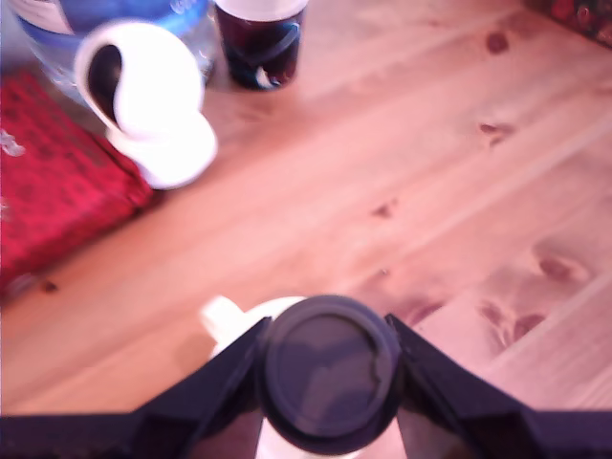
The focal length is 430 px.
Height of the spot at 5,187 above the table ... 5 cm.
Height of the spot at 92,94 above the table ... 8 cm.
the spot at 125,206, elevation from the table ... 3 cm.
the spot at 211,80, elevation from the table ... 0 cm.
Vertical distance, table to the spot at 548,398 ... 0 cm.
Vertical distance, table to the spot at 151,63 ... 10 cm.
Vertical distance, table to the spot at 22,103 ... 5 cm.
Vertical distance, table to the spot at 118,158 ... 4 cm.
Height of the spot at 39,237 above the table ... 4 cm.
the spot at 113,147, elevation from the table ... 4 cm.
